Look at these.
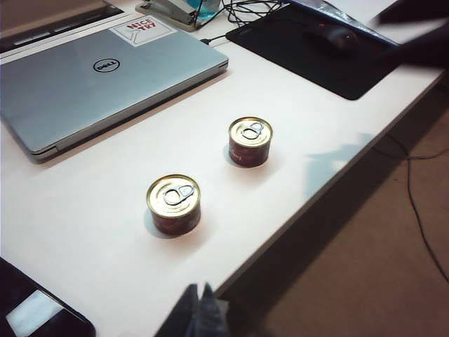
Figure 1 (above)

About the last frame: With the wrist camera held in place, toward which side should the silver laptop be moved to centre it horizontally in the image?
Right.
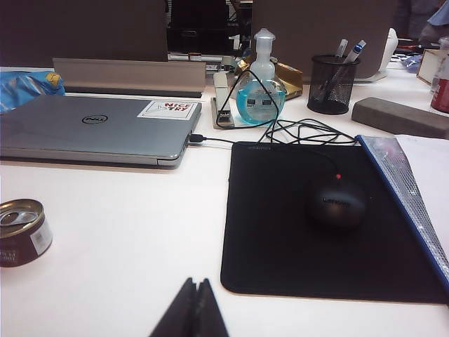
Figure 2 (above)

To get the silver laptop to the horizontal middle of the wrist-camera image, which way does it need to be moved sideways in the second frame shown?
Right.
